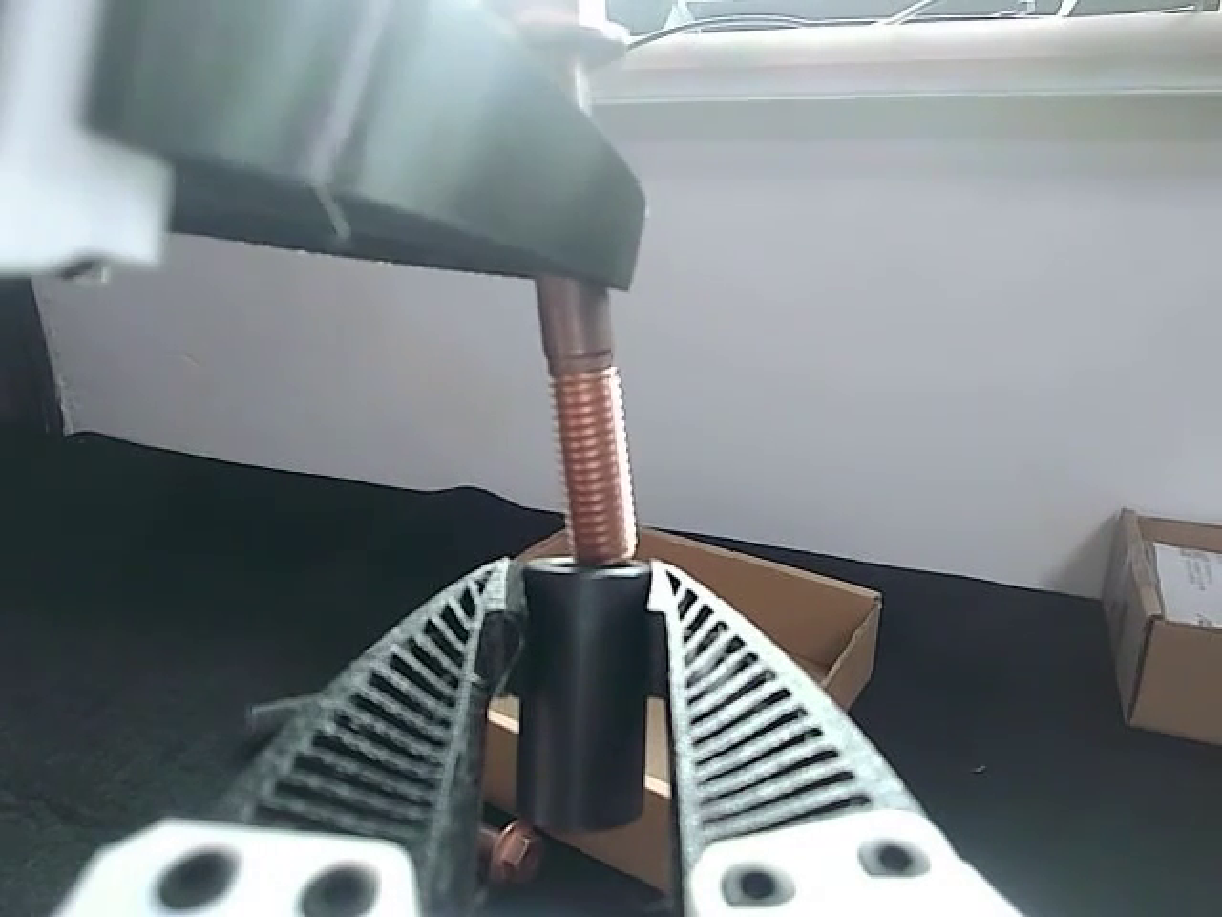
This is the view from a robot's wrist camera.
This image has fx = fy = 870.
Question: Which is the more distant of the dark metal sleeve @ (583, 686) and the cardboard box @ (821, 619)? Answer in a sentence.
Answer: When the dark metal sleeve @ (583, 686) and the cardboard box @ (821, 619) are compared by camera distance, the farther is the cardboard box.

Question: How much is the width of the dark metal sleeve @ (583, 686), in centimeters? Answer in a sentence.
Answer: The true width of the dark metal sleeve @ (583, 686) is 1.9 cm.

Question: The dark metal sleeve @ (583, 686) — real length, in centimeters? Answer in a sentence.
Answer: In the real world, the longest dimension of the dark metal sleeve @ (583, 686) is about 3.8 cm.

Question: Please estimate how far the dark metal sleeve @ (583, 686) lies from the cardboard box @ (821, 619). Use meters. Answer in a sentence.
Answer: Measured in 3D, the distance from the dark metal sleeve @ (583, 686) to the cardboard box @ (821, 619) is 0.289 m.

